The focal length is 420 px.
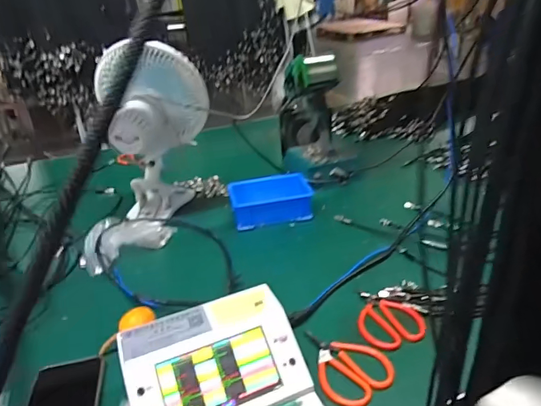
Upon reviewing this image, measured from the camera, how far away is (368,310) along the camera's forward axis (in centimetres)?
54.6

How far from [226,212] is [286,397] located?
437 mm

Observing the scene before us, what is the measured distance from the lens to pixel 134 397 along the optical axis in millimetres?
386

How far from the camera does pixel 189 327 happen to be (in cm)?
43.4

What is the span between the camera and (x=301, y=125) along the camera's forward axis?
0.963 meters

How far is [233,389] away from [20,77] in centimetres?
146.5

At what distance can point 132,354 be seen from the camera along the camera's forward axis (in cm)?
40.7

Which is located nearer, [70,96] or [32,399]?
[32,399]

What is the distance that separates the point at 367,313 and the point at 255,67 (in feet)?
4.665

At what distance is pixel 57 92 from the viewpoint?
5.160 ft

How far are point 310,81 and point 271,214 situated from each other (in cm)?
28.0

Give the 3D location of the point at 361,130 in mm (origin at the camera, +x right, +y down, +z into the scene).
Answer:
(242, -192, 1112)

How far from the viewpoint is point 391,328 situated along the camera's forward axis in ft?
1.688

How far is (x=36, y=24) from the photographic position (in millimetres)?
1359

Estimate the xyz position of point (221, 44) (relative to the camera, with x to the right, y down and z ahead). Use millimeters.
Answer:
(-194, -629, 1661)

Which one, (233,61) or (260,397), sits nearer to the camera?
(260,397)

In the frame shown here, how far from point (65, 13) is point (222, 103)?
0.664 meters

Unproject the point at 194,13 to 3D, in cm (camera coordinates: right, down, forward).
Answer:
(-29.0, -72.1, 159.4)

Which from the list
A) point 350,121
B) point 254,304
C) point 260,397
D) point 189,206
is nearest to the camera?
point 260,397

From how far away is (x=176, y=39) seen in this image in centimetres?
166.8

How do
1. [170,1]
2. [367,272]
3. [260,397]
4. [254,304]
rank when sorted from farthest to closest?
[170,1] → [367,272] → [254,304] → [260,397]

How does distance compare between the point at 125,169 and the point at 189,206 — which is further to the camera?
the point at 125,169

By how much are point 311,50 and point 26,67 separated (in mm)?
1088
